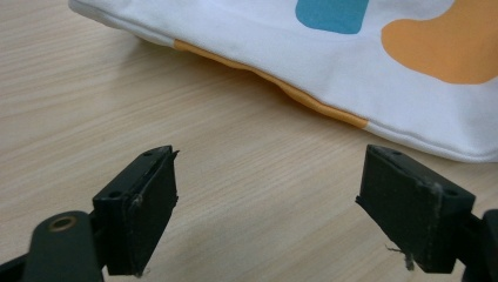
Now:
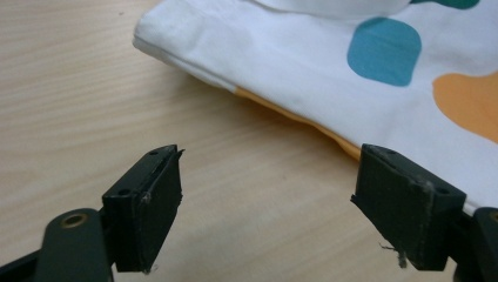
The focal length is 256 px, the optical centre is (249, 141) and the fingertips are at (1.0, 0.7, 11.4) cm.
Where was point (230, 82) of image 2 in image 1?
[167, 36]
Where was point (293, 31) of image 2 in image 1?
out of view
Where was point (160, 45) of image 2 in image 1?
[94, 3]
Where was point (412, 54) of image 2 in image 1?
[362, 3]
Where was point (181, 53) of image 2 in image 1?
[116, 10]
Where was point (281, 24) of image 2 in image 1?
out of view
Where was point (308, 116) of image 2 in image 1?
[246, 62]
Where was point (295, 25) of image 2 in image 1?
out of view
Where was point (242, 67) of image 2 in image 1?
[178, 20]
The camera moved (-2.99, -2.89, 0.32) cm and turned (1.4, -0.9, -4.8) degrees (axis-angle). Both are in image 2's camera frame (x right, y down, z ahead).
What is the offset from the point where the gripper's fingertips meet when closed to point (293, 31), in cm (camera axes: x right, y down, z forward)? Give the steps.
In image 1: out of view, so can't triangulate
Depth by eye ~ 21.3 cm
Right of the camera = (x - centre x) * depth / focal length = (293 - 249) * 21.3 / 256 = 3.7 cm
Down from the camera = (y - centre y) * depth / focal length = (31 - 141) * 21.3 / 256 = -9.2 cm
Offset = (right, down, depth) - fingertips = (3.7, -9.2, 21.3) - (1.0, 0.7, 11.4) = (2.7, -9.9, 9.9) cm
Would closing now pinch that exact spot? no
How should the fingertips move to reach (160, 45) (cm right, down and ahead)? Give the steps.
In image 1: (94, 3)
Lens distortion: small
Corrected for the turn = (94, 3) rotated by (-1.4, 0.9, 4.8) degrees = (113, 0)
Shift in x = 113 - 160 = -47 px
Pixels from centre = 113 - 249 = -136 px
Depth = (focal length * move right - pixels from centre * move ahead) / shift = (256 * (-2.99) - (-136) * 0.32) / (-47) = (-765.44 - (-43.52)) / (-47) = -721.92 / (-47) = 15.4 cm
Right of the camera = (x - centre x) * depth / focal length = (160 - 249) * 15.4 / 256 = -5.4 cm
Down from the camera = (y - centre y) * depth / focal length = (45 - 141) * 15.4 / 256 = -5.8 cm
Offset = (right, down, depth) - fingertips = (-5.4, -5.8, 15.4) - (1.0, 0.7, 11.4) = (-6.4, -6.5, 4.0) cm
Would closing now pinch that exact spot? no
